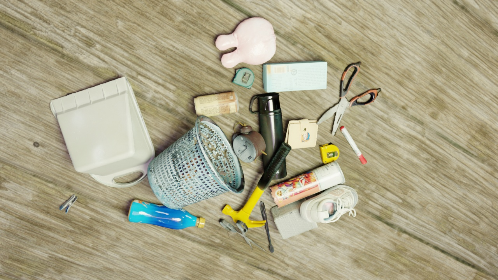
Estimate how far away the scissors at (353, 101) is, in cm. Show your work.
Opposite edges: (361, 62), (317, 123)
Physical size across the line of sight: about 21.9 cm
Apparent size = sqrt((361 - 317)^2 + (123 - 62)^2) = 75 px
Focal length: about 360 px
Distance = focal length * physical size / apparent size = 360 * 21.9 / 75 = 105.1 cm
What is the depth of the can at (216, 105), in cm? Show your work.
Opposite edges: (194, 107), (238, 100)
Physical size across the line of sight: about 12.0 cm
Apparent size = sqrt((238 - 194)^2 + (107 - 100)^2) = 45 px
Distance = focal length * physical size / apparent size = 360 * 12.0 / 45 = 96.0 cm
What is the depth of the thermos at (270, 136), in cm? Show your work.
Opposite edges: (262, 93), (275, 179)
Physical size across the line of sight: about 25.0 cm
Apparent size = sqrt((275 - 262)^2 + (179 - 93)^2) = 87 px
Distance = focal length * physical size / apparent size = 360 * 25.0 / 87 = 103.4 cm
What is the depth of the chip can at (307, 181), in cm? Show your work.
Opposite edges: (272, 197), (342, 171)
Physical size across the line of sight: about 22.2 cm
Apparent size = sqrt((342 - 272)^2 + (197 - 171)^2) = 75 px
Distance = focal length * physical size / apparent size = 360 * 22.2 / 75 = 106.6 cm
